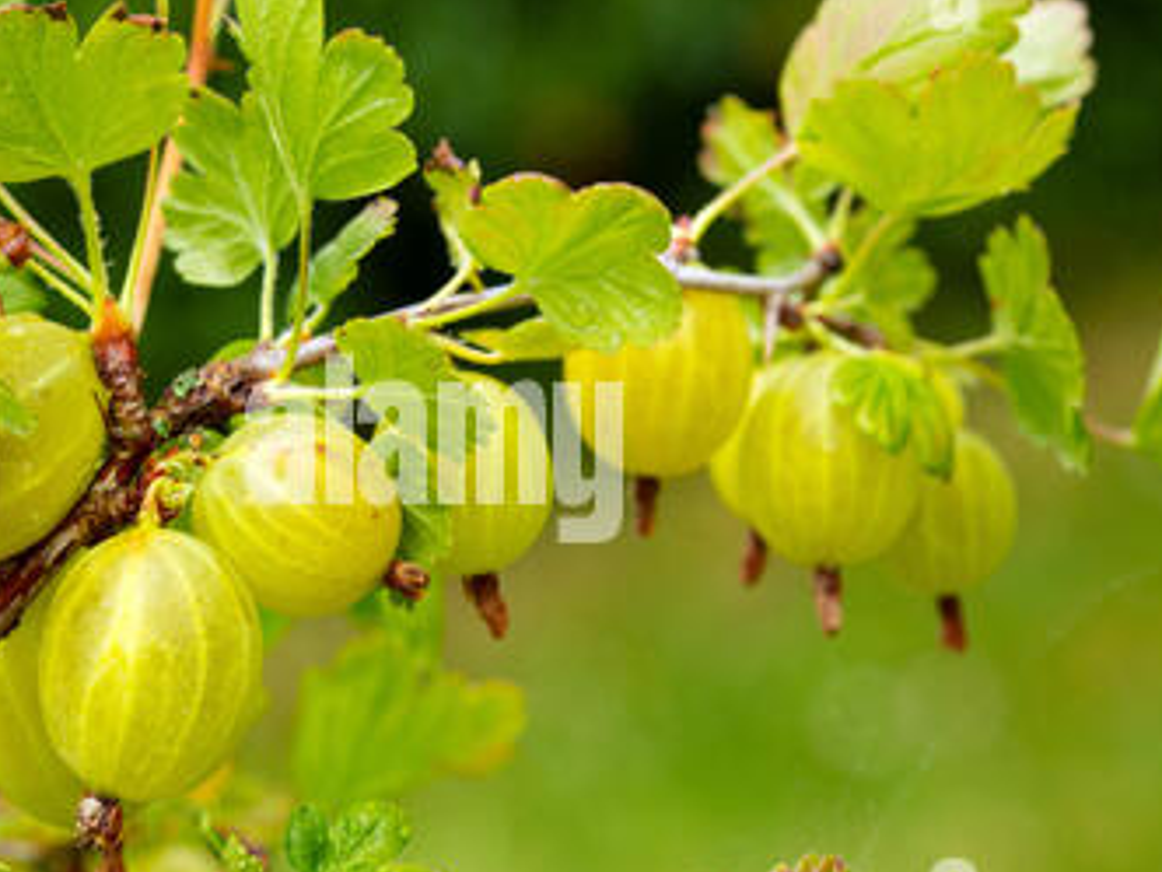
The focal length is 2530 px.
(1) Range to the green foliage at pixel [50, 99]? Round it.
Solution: 0.21 m.
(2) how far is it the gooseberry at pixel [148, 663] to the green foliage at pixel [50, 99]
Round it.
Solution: 0.05 m.
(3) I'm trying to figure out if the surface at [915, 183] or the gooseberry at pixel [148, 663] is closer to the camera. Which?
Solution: The gooseberry at pixel [148, 663].
